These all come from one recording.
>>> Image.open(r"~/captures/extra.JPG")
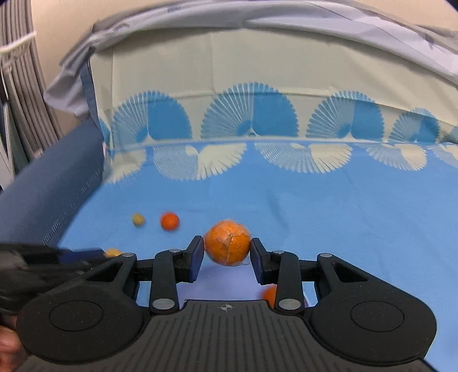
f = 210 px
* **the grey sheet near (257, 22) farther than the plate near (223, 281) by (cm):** 13
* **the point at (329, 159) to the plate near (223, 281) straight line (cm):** 41
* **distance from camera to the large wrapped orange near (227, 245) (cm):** 14
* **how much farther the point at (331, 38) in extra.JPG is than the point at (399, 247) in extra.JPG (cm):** 15
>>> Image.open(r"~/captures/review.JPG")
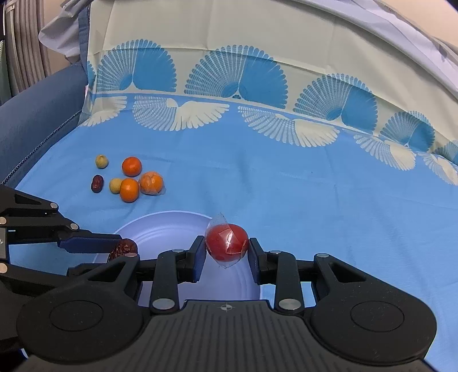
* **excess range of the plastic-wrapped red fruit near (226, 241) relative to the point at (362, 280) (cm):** 7
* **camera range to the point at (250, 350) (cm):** 4
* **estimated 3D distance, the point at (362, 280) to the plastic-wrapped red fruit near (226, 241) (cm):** 9
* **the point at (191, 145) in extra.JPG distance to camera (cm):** 62
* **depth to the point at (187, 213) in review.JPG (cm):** 28
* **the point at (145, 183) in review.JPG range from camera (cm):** 32
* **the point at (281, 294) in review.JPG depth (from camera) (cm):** 6
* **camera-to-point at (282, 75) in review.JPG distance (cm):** 50
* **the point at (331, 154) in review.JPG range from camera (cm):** 44
